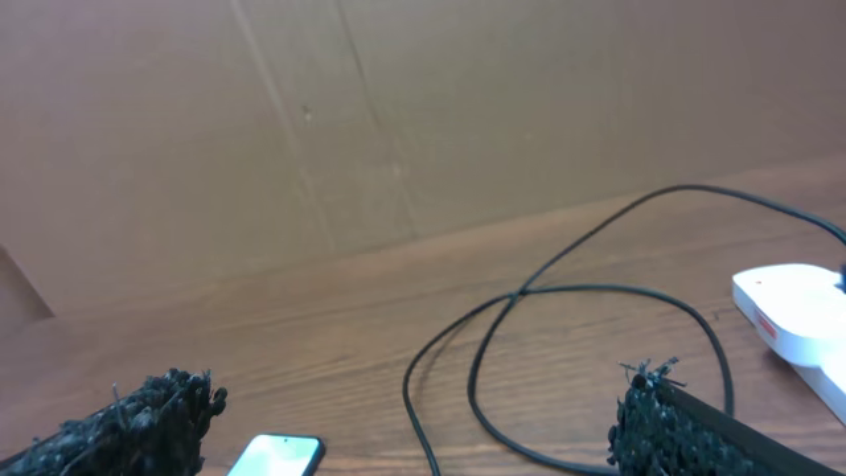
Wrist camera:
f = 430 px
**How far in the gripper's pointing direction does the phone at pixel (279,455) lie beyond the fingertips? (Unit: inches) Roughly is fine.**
Roughly 7 in.

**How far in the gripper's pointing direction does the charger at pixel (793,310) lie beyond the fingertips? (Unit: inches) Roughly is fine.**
Roughly 6 in.

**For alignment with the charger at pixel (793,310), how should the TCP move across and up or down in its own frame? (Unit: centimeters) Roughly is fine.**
Go 23 cm to the right and 8 cm down.

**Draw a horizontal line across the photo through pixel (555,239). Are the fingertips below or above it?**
The fingertips appear below pixel (555,239) in the photo.

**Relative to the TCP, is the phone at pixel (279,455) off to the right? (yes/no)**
no

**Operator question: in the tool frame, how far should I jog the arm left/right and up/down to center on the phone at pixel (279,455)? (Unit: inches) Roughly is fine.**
The sideways and vertical offset from the gripper's axis to the phone at pixel (279,455) is 4 in to the left and 9 in down.

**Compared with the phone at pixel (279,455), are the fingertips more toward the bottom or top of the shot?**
The fingertips are closer to the top edge than the phone at pixel (279,455).

